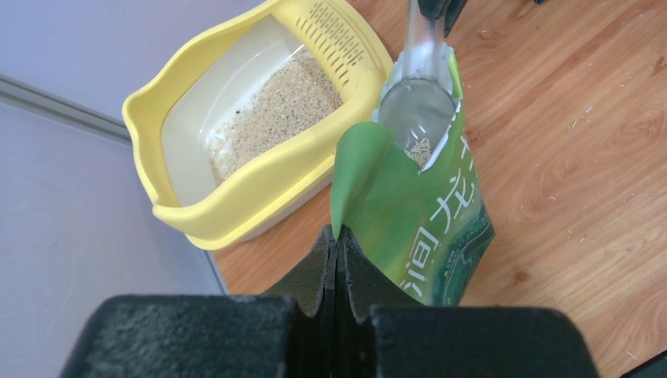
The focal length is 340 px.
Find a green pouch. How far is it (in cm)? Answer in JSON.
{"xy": [413, 212], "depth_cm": 19.9}
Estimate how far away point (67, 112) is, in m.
0.577
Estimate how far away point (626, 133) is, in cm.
35.0
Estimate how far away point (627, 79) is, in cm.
36.0
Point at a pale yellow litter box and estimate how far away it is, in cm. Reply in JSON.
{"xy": [223, 64], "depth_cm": 53.6}
